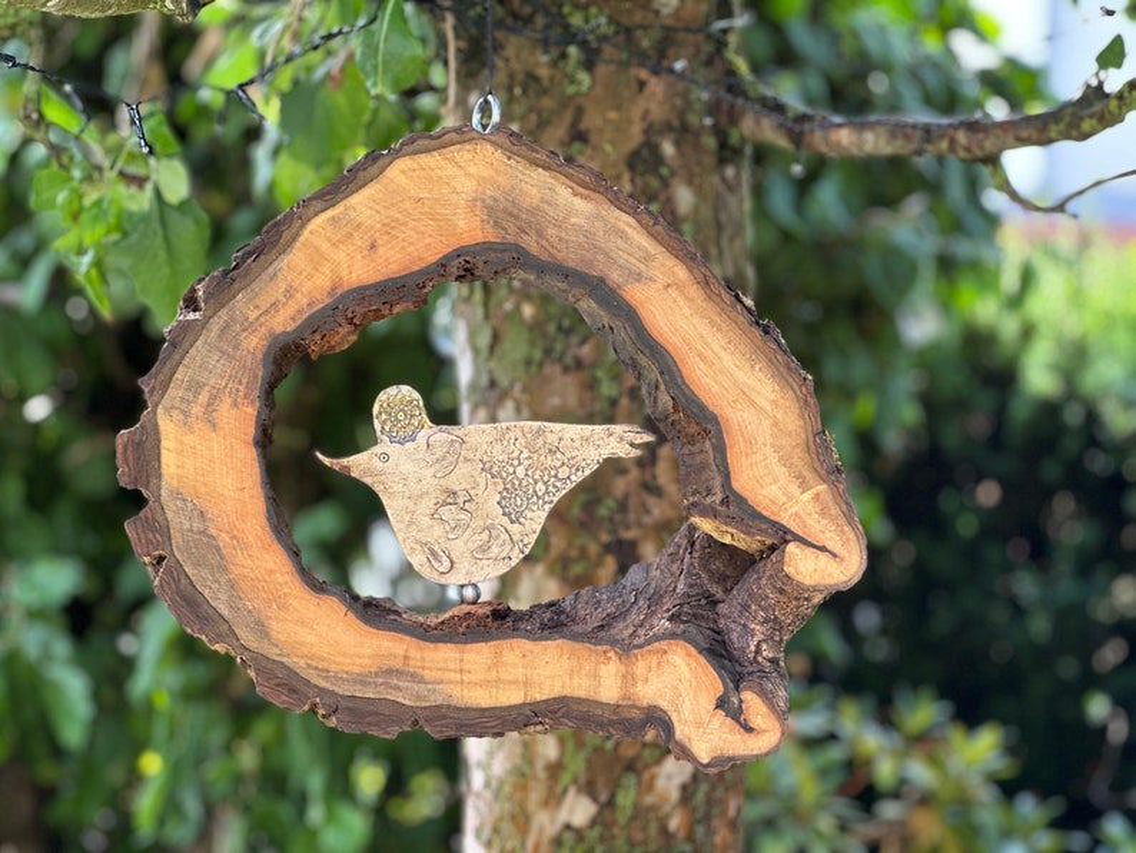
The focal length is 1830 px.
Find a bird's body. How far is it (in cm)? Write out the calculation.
Position in the image: (474, 483)
Edge pixels: (328, 465), (651, 440)
Apparent size = sqrt((651 - 328)^2 + (465 - 440)^2) = 324 px
Real size: about 11.3 cm
Depth = focal length * real size / apparent size = 1830 * 11.3 / 324 = 63.8 cm
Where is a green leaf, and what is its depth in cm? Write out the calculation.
Position in the image: (162, 252)
Edge pixels: (148, 305), (175, 205)
Apparent size = sqrt((175 - 148)^2 + (305 - 205)^2) = 104 px
Real size: about 4.2 cm
Depth = focal length * real size / apparent size = 1830 * 4.2 / 104 = 73.9 cm
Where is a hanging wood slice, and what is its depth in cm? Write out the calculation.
Position in the image: (495, 654)
Edge pixels: (163, 351), (844, 586)
Apparent size = sqrt((844 - 163)^2 + (586 - 351)^2) = 720 px
Real size: about 24.0 cm
Depth = focal length * real size / apparent size = 1830 * 24.0 / 720 = 61.0 cm
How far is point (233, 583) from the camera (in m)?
0.612
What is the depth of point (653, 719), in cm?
61.6
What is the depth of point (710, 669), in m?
0.607
